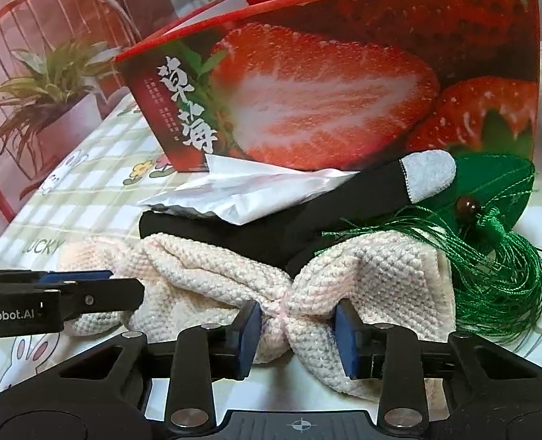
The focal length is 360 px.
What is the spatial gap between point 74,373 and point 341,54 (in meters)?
0.201

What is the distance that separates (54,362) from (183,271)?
0.501ft

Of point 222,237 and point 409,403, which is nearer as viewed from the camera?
point 409,403

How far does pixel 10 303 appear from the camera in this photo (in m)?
0.125

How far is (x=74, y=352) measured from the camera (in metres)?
0.225

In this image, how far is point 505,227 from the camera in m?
0.139

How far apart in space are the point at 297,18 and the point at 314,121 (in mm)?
73

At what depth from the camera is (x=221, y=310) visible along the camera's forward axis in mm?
164

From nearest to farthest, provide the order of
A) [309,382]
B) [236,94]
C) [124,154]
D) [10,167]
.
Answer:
[309,382]
[236,94]
[124,154]
[10,167]

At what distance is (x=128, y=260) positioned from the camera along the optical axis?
0.215 m

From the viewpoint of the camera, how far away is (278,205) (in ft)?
0.649

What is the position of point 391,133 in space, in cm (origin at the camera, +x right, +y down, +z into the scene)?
(7.7, -5.6, 22.1)

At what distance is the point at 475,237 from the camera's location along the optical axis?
0.467 ft

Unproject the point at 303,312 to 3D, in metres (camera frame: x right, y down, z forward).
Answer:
(0.012, 0.035, 0.133)

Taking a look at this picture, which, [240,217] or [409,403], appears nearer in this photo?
[409,403]

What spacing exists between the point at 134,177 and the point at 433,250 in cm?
35.0

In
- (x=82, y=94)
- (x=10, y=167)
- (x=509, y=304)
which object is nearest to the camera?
(x=509, y=304)

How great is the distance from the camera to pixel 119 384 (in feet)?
0.209

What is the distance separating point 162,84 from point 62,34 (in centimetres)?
48.4

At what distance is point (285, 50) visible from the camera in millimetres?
207

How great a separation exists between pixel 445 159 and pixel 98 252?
0.221m

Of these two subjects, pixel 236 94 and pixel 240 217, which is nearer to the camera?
pixel 240 217

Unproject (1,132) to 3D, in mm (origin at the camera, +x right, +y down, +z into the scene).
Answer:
(-491, -158, 512)
